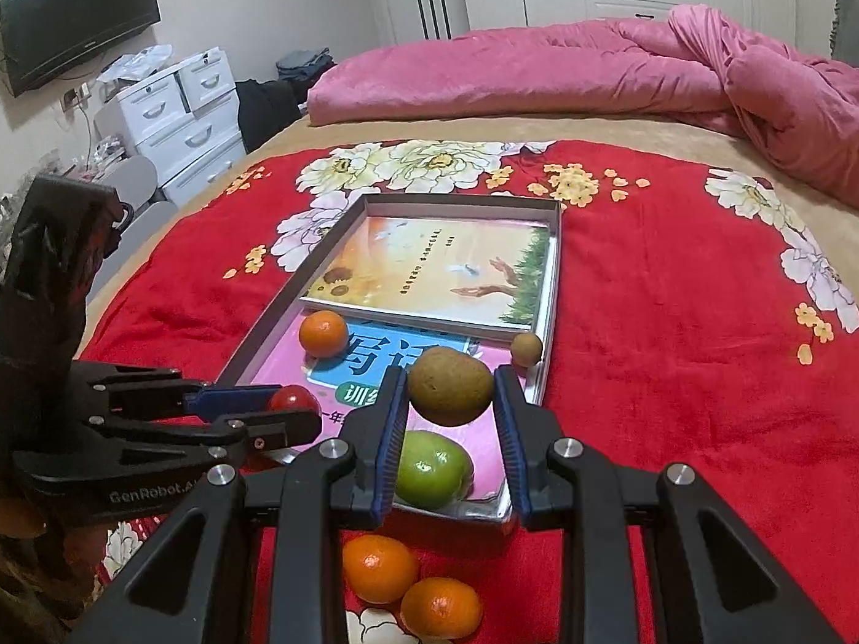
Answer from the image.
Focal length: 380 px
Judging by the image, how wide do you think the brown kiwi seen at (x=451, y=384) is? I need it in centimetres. 2.7
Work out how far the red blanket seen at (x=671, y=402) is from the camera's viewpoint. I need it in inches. 8.3
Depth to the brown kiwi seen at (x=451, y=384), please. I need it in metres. 0.109
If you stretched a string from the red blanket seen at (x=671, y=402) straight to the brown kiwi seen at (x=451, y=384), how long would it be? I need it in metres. 0.183
